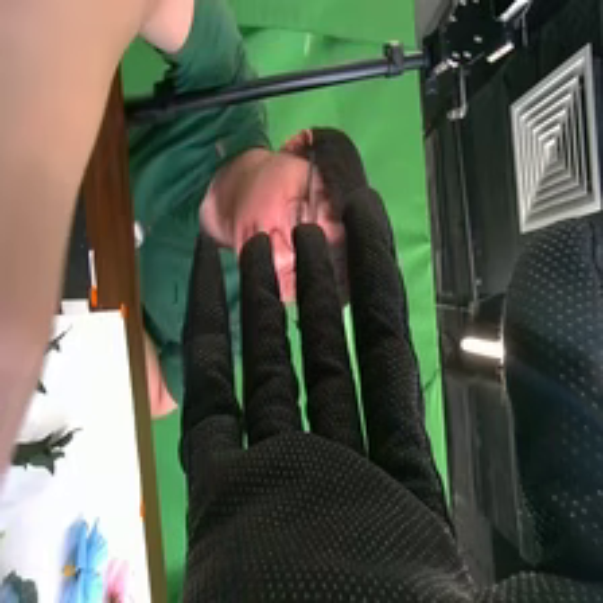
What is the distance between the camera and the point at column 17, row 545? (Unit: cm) 21.9 centimeters
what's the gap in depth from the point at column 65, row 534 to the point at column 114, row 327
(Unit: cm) 11.1 centimeters
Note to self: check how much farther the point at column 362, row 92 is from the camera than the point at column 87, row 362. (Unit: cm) 113.9 centimeters
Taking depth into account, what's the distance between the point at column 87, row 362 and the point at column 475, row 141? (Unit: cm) 262.6 centimeters
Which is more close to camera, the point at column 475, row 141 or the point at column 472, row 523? The point at column 475, row 141
